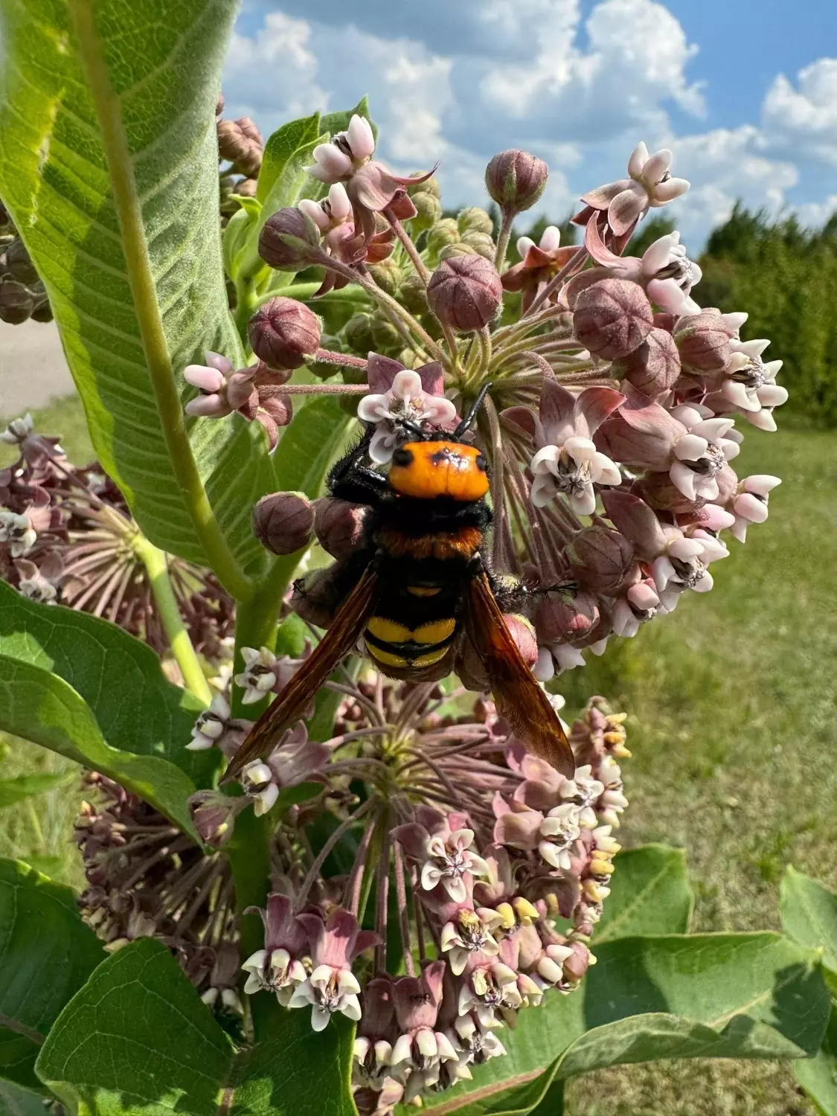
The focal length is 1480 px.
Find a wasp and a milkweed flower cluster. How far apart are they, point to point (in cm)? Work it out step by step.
Wasp: at (419, 589), depth: about 20.6 cm
Milkweed flower cluster: at (551, 375), depth: about 19.0 cm
Offset in the image plane: about 3.3 cm
Depth offset = 20.6 - 19.0 = 1.6 cm
Straight-line distance = sqrt(offset in the image plane^2 + depth offset^2) = sqrt(3.3^2 + 1.6^2) = 3.7 cm
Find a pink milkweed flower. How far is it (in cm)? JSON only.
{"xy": [361, 174], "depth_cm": 20.7}
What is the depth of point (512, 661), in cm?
19.5
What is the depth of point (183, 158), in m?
0.17
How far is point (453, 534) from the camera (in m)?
0.21
